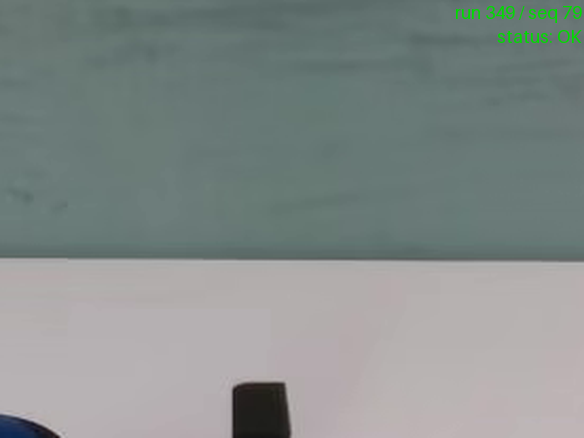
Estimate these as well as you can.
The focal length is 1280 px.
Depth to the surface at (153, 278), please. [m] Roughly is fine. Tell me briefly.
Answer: Maybe 0.51 meters.
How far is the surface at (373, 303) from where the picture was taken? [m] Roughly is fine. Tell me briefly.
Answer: Around 0.47 meters.
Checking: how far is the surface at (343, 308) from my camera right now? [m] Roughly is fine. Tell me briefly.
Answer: Roughly 0.46 meters from the viewpoint.
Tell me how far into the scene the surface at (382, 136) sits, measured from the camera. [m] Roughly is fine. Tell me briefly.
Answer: I'd estimate 0.49 meters.
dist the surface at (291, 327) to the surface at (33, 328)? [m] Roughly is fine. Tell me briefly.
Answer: 0.10 meters
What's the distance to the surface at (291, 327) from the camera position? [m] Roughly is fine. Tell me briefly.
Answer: Around 0.45 meters.
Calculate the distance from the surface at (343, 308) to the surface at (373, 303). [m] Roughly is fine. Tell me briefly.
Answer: 0.01 meters or so.
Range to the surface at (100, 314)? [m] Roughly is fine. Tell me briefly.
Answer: Looks like 0.47 meters.
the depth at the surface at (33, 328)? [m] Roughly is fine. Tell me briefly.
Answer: 0.47 meters or so.
